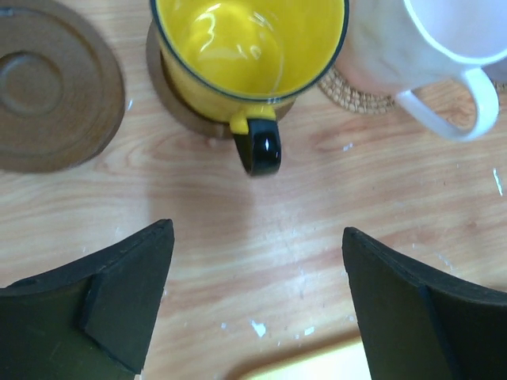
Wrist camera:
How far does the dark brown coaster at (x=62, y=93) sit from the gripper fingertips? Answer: Close to 6.1 inches.
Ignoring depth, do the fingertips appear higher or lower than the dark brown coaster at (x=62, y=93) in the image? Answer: The fingertips are lower in the image.
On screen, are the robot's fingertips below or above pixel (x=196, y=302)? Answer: In the image, the robot's fingertips are above pixel (x=196, y=302).
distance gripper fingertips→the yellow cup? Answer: Close to 5.3 inches.
